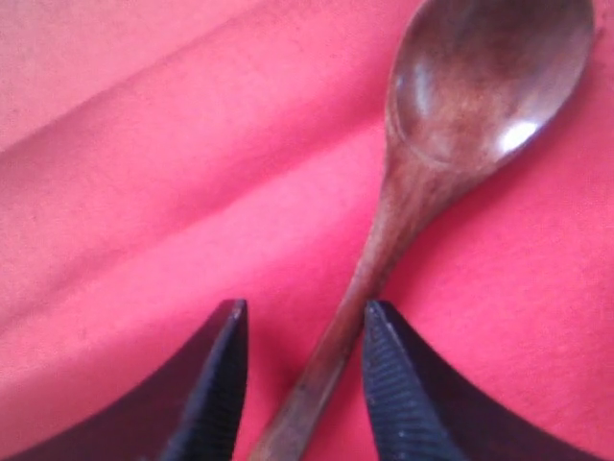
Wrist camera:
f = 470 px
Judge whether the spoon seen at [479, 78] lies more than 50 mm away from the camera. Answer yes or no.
yes
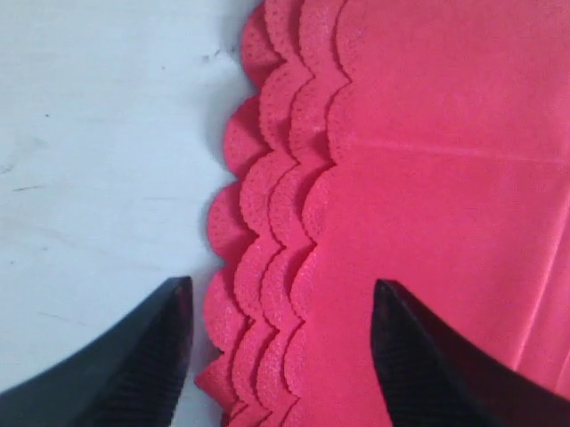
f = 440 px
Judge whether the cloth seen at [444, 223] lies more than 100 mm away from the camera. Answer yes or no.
yes
